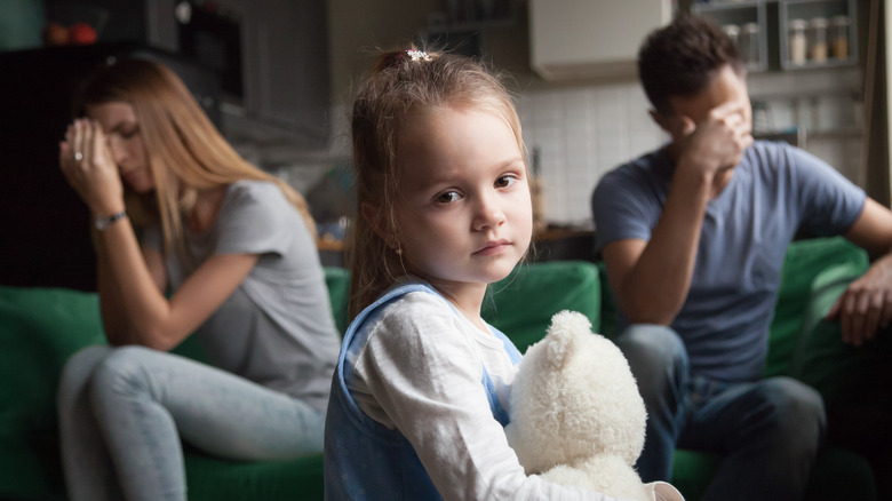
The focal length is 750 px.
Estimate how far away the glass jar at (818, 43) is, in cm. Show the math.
Edge pixels: (818, 17), (818, 63)
True span ≈ 25.2 cm
Span in the image = 63 - 17 = 46 px
Distance = focal length × true span / span in the image = 750 × 25.2 / 46 = 410.9 cm
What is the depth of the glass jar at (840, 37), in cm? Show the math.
Edge pixels: (839, 15), (839, 59)
True span ≈ 24.0 cm
Span in the image = 59 - 15 = 44 px
Distance = focal length × true span / span in the image = 750 × 24.0 / 44 = 409.1 cm
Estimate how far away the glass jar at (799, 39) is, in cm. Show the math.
Edge pixels: (798, 18), (798, 65)
True span ≈ 25.8 cm
Span in the image = 65 - 18 = 47 px
Distance = focal length × true span / span in the image = 750 × 25.8 / 47 = 411.7 cm
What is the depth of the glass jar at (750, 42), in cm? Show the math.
Edge pixels: (750, 21), (750, 69)
True span ≈ 26.1 cm
Span in the image = 69 - 21 = 48 px
Distance = focal length × true span / span in the image = 750 × 26.1 / 48 = 407.8 cm
